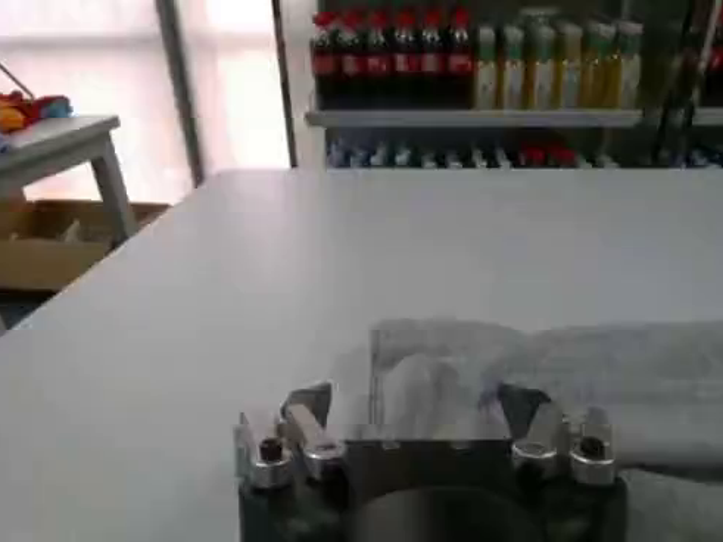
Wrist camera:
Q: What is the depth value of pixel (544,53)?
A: 1.220 meters
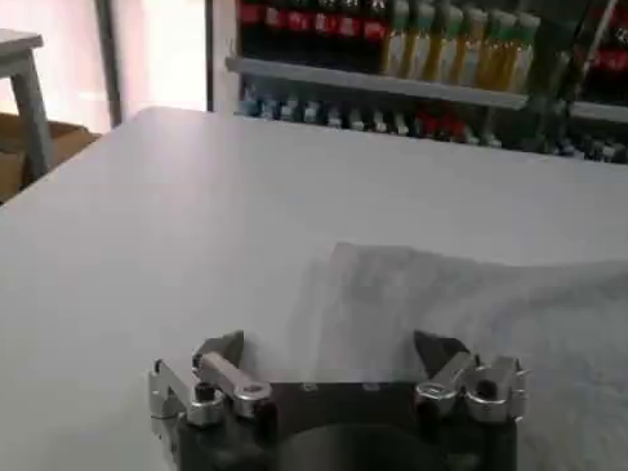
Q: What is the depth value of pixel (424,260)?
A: 0.301 meters
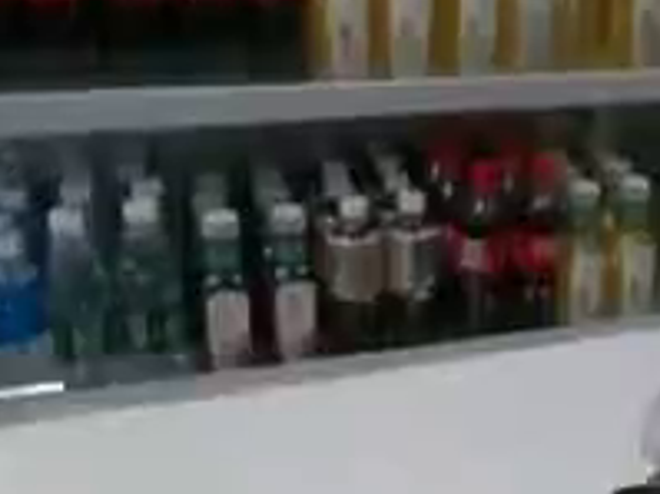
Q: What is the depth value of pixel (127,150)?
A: 1.405 meters
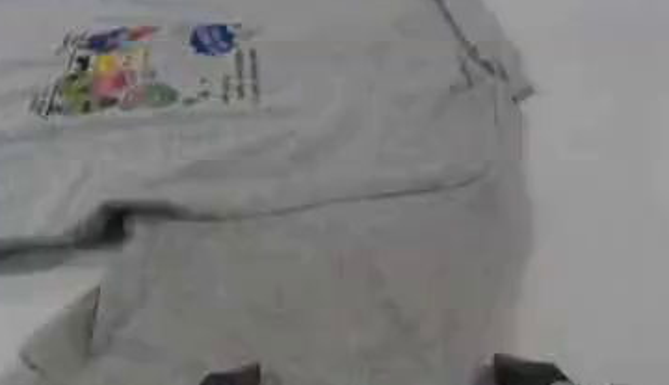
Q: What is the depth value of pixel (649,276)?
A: 0.263 meters
